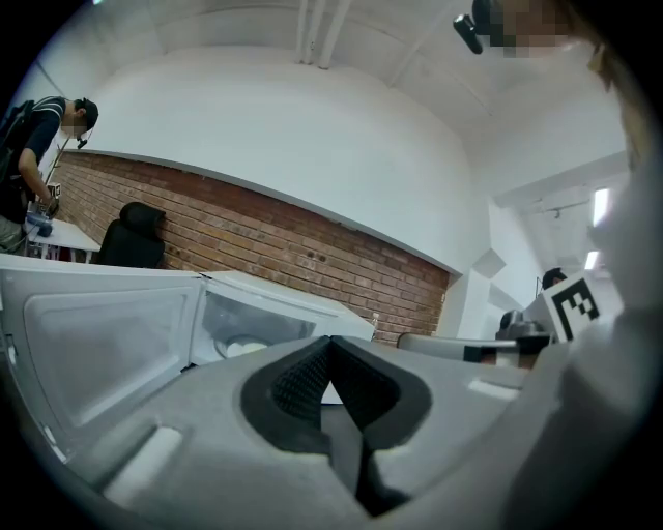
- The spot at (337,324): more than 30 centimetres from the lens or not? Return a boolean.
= True
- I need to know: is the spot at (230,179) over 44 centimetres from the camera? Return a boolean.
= True
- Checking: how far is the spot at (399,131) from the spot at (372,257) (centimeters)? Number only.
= 100.7
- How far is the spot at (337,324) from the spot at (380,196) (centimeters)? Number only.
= 78.0
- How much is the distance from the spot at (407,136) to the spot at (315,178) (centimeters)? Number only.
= 89.2
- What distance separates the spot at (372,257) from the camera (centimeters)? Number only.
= 96.6
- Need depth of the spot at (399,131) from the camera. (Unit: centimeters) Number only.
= 93.0
